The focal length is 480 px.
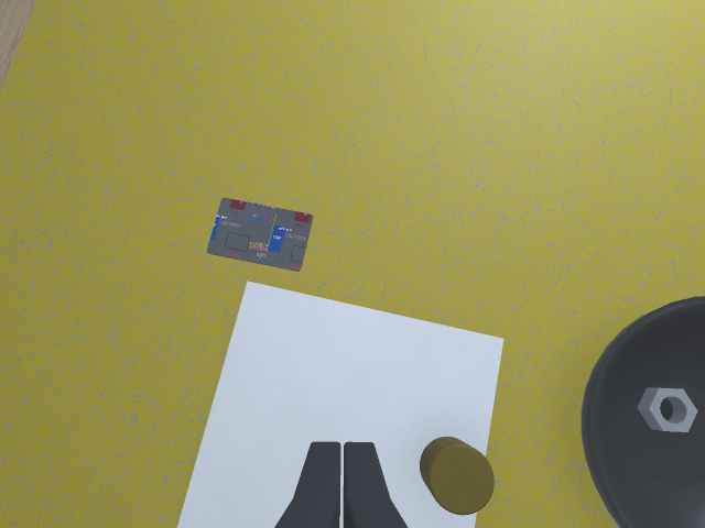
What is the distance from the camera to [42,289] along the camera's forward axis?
42.3cm

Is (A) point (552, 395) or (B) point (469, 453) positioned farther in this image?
(A) point (552, 395)

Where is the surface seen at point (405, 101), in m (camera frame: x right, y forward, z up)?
(0.051, 0.461, 0.155)

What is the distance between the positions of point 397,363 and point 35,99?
1.395ft

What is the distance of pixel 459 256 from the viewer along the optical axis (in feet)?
1.394

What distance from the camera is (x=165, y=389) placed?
401mm

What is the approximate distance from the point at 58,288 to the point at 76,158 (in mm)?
124

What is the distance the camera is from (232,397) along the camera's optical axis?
15.65 inches

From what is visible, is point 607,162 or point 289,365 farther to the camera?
point 607,162

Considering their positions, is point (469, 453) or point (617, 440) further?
point (617, 440)

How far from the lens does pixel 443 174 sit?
1.454ft

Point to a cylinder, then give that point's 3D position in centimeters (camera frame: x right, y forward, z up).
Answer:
(456,475), at (7.1, 33.2, -14.6)

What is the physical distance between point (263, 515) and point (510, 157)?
37.1 cm

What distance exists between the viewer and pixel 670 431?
1.261 feet

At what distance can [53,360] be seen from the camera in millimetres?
409

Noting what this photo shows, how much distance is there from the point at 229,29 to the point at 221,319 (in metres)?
0.291

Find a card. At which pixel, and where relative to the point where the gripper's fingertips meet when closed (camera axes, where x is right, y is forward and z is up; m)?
(260, 234), offset (-0.079, 0.291, 0.086)

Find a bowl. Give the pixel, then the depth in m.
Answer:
(627, 446), 0.382 m

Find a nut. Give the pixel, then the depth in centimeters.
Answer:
(679,405), 38.0 centimeters

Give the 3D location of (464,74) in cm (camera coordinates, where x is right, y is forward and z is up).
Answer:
(10.8, 46.8, 18.4)

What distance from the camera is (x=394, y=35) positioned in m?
0.479
